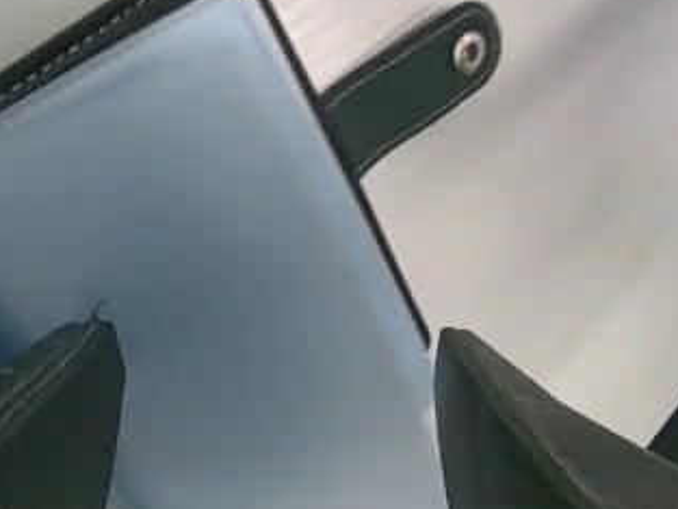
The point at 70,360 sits 0.12 m from the camera.
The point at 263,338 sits 0.16 m from the camera.
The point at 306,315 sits 0.16 m from the camera.
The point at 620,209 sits 0.28 m from the camera.
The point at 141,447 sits 0.17 m from the camera.
